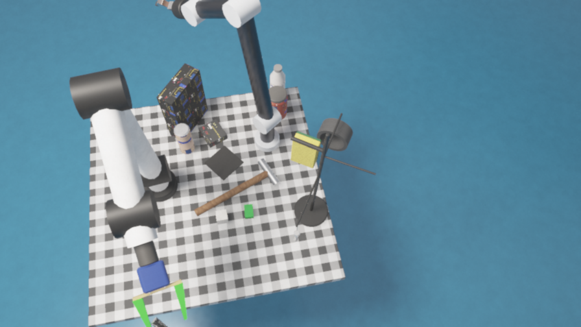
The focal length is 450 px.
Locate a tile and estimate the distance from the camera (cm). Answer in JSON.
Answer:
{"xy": [224, 163], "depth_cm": 161.6}

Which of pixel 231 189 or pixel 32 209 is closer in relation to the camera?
pixel 231 189

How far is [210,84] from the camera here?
288.6 centimetres

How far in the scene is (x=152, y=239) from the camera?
1.020 meters

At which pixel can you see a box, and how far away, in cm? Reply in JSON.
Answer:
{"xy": [213, 133], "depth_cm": 164.1}

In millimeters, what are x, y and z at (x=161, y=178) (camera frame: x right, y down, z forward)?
(-412, 46, 1431)

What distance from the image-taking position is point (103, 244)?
146.2 cm

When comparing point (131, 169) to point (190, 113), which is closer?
point (131, 169)

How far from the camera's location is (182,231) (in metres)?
1.494

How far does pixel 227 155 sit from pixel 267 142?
154 mm

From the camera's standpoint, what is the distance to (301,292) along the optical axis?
2.301m

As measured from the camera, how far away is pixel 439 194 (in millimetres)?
2592

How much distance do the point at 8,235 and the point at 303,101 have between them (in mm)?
1818

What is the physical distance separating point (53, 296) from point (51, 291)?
3.0 centimetres

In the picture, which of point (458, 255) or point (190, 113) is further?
point (458, 255)

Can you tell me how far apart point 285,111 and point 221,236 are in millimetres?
522

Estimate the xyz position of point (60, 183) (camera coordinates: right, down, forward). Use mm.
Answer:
(-1292, 111, 2524)

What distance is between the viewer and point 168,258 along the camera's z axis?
1.450 m

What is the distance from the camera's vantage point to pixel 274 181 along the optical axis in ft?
5.137

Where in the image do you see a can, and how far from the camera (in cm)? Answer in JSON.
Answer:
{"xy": [184, 138], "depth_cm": 152.9}
